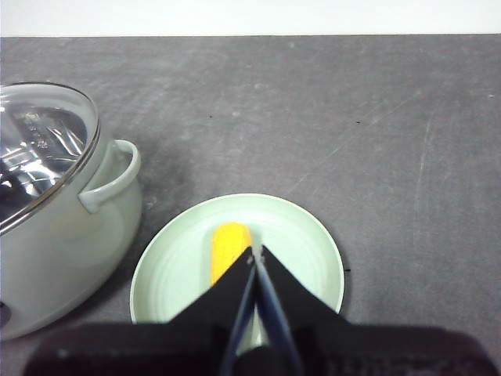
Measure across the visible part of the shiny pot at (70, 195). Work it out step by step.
Actual span ≈ 22.0 cm
Edge pixels: (70, 88), (70, 309)
Span in the image = 309 − 88 = 221 px
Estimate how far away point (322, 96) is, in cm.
56.4
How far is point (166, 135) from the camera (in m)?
0.537
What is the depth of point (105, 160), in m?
0.317
